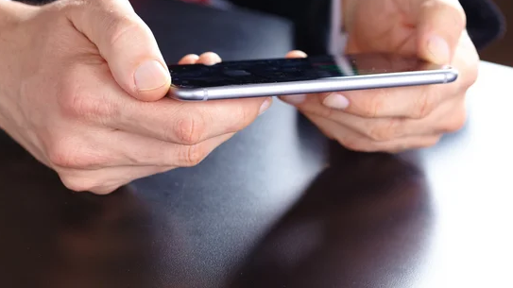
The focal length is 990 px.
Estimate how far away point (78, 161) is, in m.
0.534
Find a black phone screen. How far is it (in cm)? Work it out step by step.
Location: (290, 69)
Edge pixels: (171, 76), (436, 65)
Span in pixels = √((436 − 171)² + (76 − 65)²) = 265 px
Actual span ≈ 14.5 cm
Distance from the camera = focal length × actual span / span in pixels = 990 × 14.5 / 265 = 54.2 cm
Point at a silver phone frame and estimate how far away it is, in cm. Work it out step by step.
Location: (316, 86)
Edge pixels: (168, 94), (457, 75)
Span in pixels = √((457 − 168)² + (94 − 75)²) = 290 px
Actual span ≈ 14.8 cm
Distance from the camera = focal length × actual span / span in pixels = 990 × 14.8 / 290 = 50.5 cm
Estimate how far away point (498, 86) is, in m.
0.682
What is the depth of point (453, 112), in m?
0.603
